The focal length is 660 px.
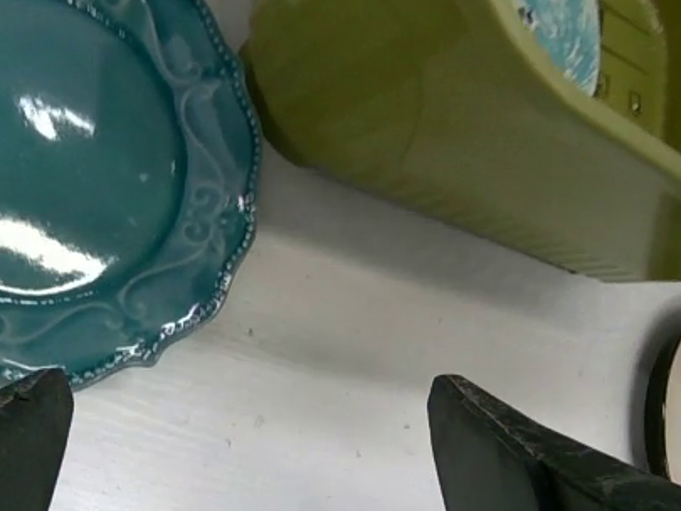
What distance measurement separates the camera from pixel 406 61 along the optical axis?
0.243m

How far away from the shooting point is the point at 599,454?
0.098m

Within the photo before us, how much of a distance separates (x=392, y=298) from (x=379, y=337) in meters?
0.025

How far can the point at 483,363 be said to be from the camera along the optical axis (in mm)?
424

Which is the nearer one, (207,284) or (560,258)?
(207,284)

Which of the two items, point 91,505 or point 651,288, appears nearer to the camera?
point 91,505

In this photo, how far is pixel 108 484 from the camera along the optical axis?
0.896 feet

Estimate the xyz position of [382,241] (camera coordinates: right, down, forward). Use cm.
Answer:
(2.3, -0.8, 38.6)

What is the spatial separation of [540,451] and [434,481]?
0.311m

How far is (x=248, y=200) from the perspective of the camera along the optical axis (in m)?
0.308

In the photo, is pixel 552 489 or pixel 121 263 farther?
pixel 121 263

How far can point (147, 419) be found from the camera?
288 mm

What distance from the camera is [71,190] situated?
27.4 cm

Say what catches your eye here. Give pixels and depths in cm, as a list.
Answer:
- teal scalloped plate (5,140): 26.1 cm

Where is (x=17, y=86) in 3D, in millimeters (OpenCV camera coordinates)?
(-134, -70, 267)

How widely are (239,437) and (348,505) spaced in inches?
3.09

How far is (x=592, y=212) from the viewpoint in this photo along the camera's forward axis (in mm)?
325

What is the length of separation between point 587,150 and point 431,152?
63 millimetres
